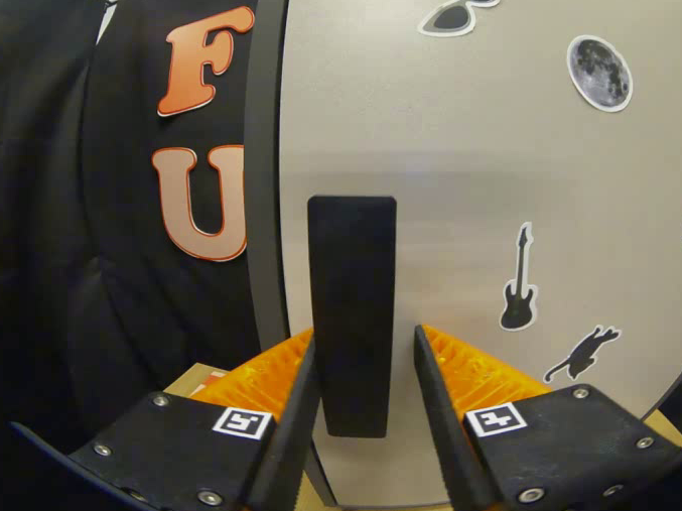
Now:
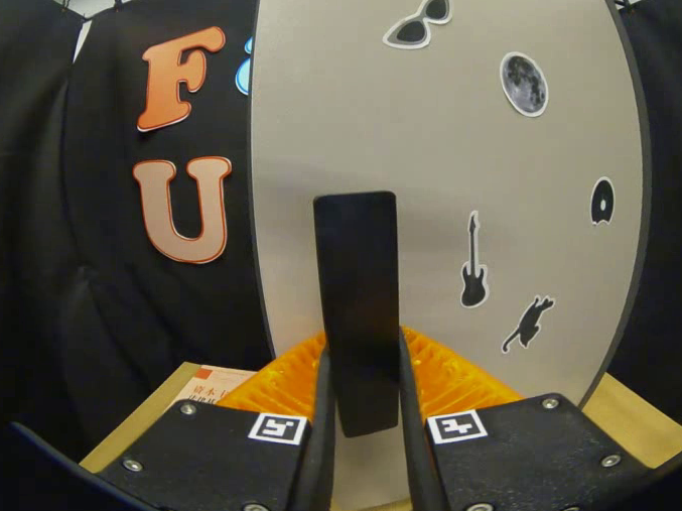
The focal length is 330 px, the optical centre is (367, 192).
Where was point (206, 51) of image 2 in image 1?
[233, 32]
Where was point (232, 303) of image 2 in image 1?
[250, 301]
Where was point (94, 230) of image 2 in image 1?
[110, 218]
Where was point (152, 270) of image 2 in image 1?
[169, 265]
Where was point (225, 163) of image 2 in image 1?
[246, 153]
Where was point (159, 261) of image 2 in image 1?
[177, 256]
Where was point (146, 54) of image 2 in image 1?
[170, 36]
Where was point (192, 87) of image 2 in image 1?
[218, 69]
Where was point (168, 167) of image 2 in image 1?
[189, 155]
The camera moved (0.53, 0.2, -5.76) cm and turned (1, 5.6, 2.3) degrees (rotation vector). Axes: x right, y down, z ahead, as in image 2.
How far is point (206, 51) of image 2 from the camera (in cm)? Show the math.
Match in image 1: (233, 32)
Lens distortion: too large to triangulate
Depth by eye ≈ 67.8 cm
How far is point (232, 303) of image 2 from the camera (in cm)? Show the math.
Match in image 1: (250, 301)
Lens distortion: too large to triangulate
Depth by eye ≈ 72.1 cm
